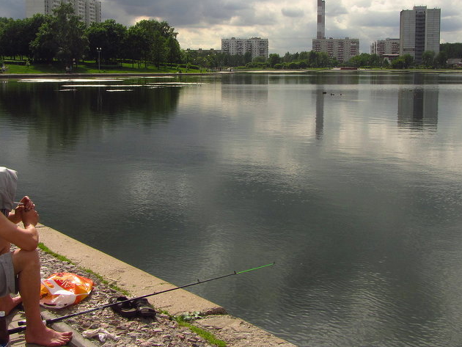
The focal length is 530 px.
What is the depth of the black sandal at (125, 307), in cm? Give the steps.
Edge pixels: (111, 299), (138, 315)
Actual size ≈ 33.4 cm
Size in the image = √((138 − 111)² + (315 − 299)²) = 31 px
Distance = focal length × actual size / size in the image = 530 × 33.4 / 31 = 571.0 cm
